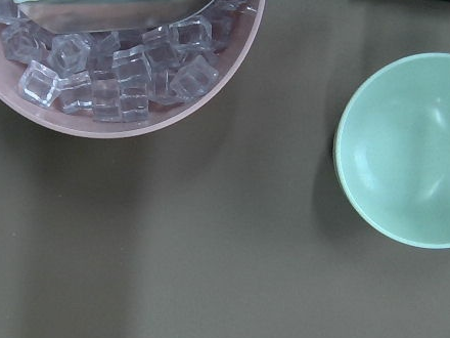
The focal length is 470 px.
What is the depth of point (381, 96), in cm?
36.0
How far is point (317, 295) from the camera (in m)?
0.387
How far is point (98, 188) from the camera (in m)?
0.393
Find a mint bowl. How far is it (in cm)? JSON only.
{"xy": [420, 152], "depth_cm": 37.7}
